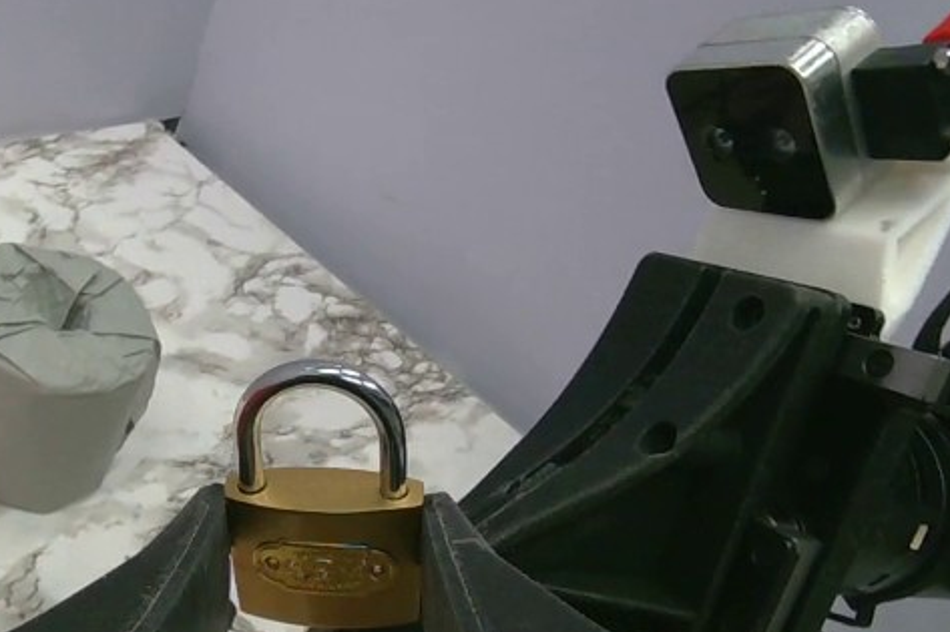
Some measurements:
In reality, the brass padlock is four centimetres wide.
Seen from the camera, the grey roll lies at a depth of thirty-nine centimetres.
The vector from the brass padlock at [326, 540] to the grey roll at [49, 340] has a length of thirty centimetres.
